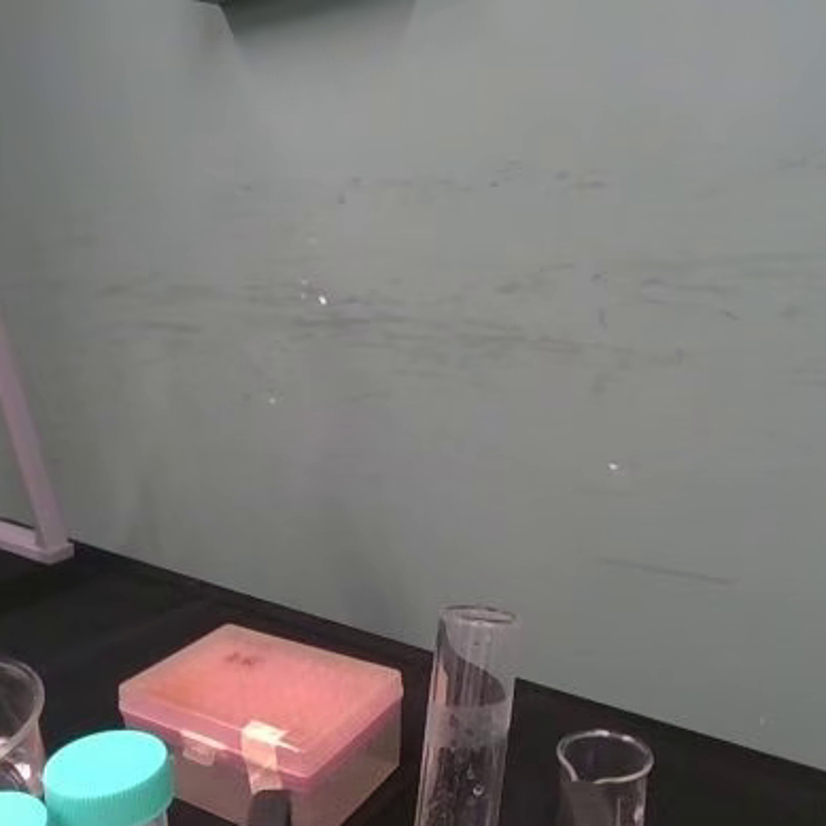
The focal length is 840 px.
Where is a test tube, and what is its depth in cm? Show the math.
Position in the image: (476, 638)
Edges: (418, 794), (500, 803)
Apparent span = sqrt((500 - 418)**2 + (803 - 794)**2) = 82 px
Physical span ~ 1.8 cm
Depth = focal length * physical span / apparent span = 840 * 1.8 / 82 = 18.4 cm
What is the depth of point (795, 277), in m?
0.61
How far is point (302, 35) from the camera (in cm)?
79.3
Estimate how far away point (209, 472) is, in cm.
106.1
